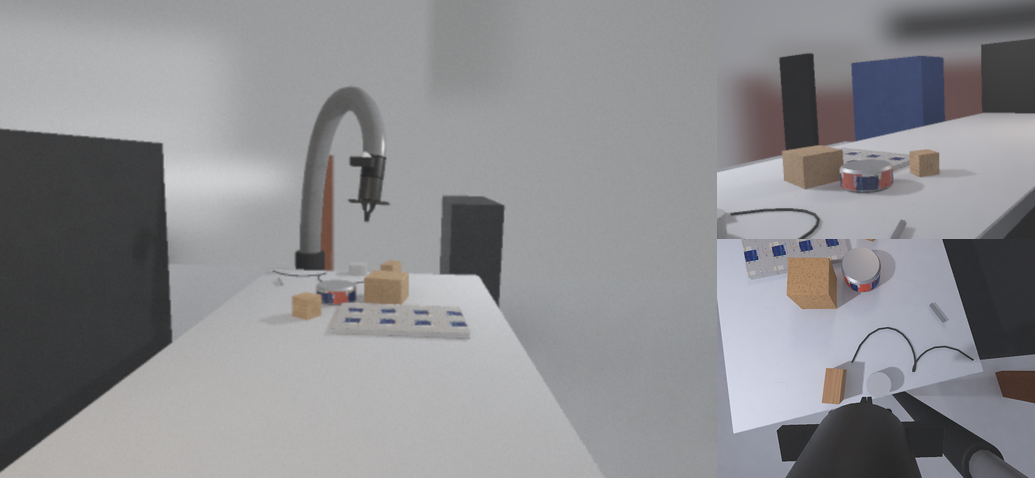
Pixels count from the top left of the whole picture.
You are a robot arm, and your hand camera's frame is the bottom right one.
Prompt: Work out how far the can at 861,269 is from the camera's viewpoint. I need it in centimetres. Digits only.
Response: 25.6

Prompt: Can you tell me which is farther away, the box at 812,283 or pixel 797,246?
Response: pixel 797,246

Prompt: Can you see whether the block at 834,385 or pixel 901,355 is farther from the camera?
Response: pixel 901,355

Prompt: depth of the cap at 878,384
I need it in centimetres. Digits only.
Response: 24.1

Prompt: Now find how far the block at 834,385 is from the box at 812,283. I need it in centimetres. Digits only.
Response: 19.8

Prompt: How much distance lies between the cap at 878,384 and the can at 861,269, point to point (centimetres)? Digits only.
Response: 24.0

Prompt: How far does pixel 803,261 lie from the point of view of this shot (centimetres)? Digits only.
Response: 23.4

